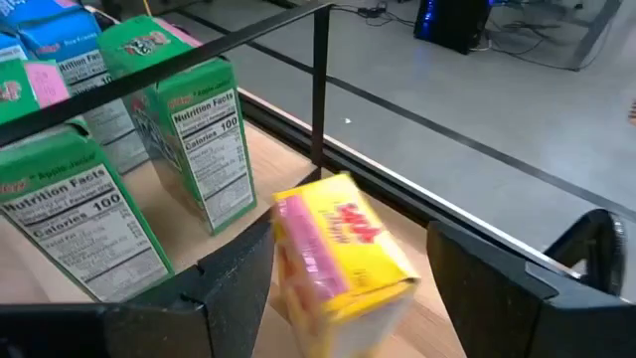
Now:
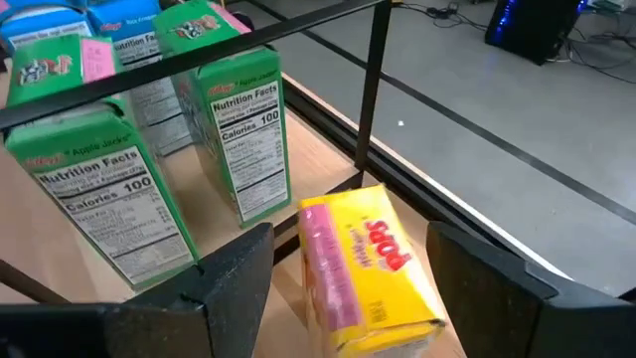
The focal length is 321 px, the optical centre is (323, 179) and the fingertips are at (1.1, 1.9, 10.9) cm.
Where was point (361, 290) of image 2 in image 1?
[341, 264]
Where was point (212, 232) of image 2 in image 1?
[180, 244]
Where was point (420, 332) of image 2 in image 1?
[399, 291]
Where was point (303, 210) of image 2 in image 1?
[277, 204]
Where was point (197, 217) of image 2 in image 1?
[163, 231]
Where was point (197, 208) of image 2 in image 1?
[161, 222]
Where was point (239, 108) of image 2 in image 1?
[200, 118]
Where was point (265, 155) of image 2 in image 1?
[228, 161]
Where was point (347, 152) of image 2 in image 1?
[302, 151]
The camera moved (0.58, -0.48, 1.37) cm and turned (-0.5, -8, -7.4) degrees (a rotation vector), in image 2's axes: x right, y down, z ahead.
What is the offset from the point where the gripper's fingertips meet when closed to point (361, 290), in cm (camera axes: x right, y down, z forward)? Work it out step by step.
Same point in image 1: (341, 264)
Lens distortion: small
Corrected for the turn = (341, 264) rotated by (0.5, 8, 7.4) degrees = (375, 267)
Shift in y = 267 − 290 = -23 px
Pixels from centre = 267 − 179 = 88 px
Depth = (focal length × move down − pixels from centre × move ahead) / shift = (321 × (-0.48) − 88 × 1.37) / (-23) = (-154.08 − 120.56) / (-23) = -274.64 / (-23) = 11.9 cm
Right of the camera = (x − centre x) × depth / focal length = (361 − 323) × 11.9 / 321 = 1.4 cm
Down from the camera = (y − centre y) × depth / focal length = (290 − 179) × 11.9 / 321 = 4.1 cm
Offset = (right, down, depth) − fingertips = (1.4, 4.1, 11.9) − (1.1, 1.9, 10.9) = (0.3, 2.2, 1.0) cm
Between the fingers? no
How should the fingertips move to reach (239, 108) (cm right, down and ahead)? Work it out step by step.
Same point in image 1: (200, 118)
Lens distortion: small
Corrected for the turn = (200, 118) rotated by (0.5, 8, 7.4) degrees = (257, 106)
Shift in x = 257 − 239 = 18 px
Pixels from centre = 257 − 323 = -66 px
Depth = (focal length × move right − pixels from centre × move ahead) / shift = (321 × 0.58 − (-66) × 1.37) / 18 = (186.18 − (-90.42)) / 18 = 276.6 / 18 = 15.4 cm
Right of the camera = (x − centre x) × depth / focal length = (239 − 323) × 15.4 / 321 = -4.0 cm
Down from the camera = (y − centre y) × depth / focal length = (108 − 179) × 15.4 / 321 = -3.4 cm
Offset = (right, down, depth) − fingertips = (-4.0, -3.4, 15.4) − (1.1, 1.9, 10.9) = (-5.1, -5.3, 4.5) cm
Between the fingers? no
